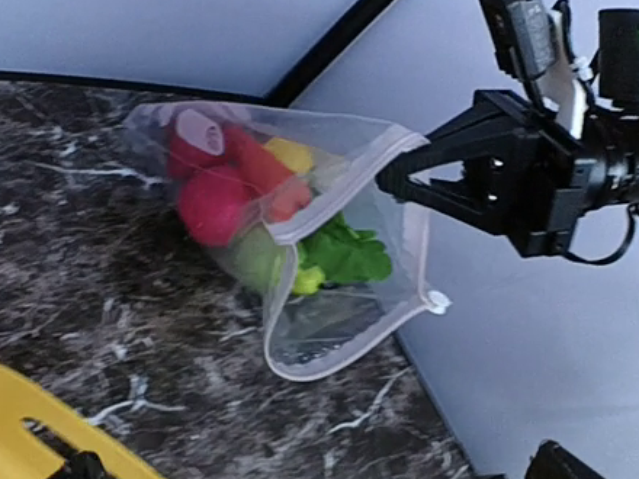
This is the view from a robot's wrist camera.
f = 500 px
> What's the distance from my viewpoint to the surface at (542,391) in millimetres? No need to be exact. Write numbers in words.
six hundred forty-nine millimetres
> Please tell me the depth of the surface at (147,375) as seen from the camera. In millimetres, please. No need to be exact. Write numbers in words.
four hundred ten millimetres
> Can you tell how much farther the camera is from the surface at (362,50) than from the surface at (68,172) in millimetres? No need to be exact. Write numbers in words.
two hundred ninety-eight millimetres
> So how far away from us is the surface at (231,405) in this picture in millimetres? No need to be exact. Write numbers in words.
four hundred fifty-three millimetres
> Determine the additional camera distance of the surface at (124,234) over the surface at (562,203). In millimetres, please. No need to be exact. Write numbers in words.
two hundred thirty-five millimetres
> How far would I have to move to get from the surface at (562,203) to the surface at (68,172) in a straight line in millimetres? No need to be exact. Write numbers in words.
four hundred forty-six millimetres
